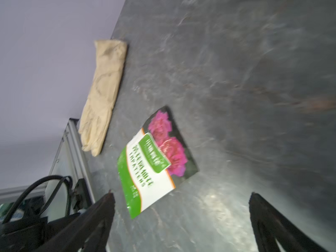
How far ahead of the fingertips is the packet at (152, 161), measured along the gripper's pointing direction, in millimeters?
100 millimeters in the pointing direction.
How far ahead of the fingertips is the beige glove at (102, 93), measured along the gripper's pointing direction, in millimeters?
244 millimeters in the pointing direction.
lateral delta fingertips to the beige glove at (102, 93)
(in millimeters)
Should be 177 millimeters left.
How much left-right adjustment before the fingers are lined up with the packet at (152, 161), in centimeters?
From here, 4.2 centimeters left.
